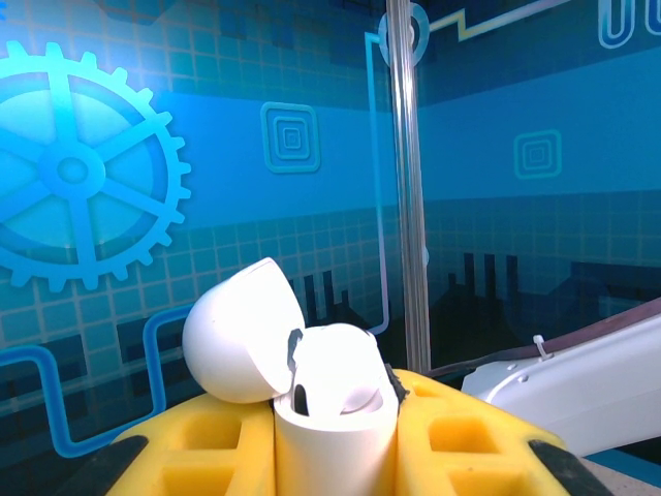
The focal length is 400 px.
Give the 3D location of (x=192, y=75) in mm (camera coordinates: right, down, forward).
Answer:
(-197, -245, 572)

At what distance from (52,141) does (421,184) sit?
2.107 feet

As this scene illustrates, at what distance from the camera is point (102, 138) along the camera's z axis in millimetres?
501

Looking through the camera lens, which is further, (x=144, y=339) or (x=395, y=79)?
(x=395, y=79)

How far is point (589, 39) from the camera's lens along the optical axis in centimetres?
58.6

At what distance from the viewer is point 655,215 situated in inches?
21.97

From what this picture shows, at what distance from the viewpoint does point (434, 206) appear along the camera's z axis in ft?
2.726

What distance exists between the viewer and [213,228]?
59.9 centimetres

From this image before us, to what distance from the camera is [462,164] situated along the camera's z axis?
77.1 centimetres

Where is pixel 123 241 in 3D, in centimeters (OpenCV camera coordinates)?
(-26.9, -0.8, 52.0)

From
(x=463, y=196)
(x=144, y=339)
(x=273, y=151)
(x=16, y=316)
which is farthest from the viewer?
(x=463, y=196)

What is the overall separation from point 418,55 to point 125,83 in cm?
56.0

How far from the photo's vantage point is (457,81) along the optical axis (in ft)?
2.475

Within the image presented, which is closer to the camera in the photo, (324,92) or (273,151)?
(273,151)

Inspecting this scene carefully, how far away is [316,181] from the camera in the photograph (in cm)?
72.2

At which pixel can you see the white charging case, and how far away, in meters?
[332, 420], 0.062 meters

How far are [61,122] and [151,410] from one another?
387mm

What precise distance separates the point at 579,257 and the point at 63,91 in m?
0.763
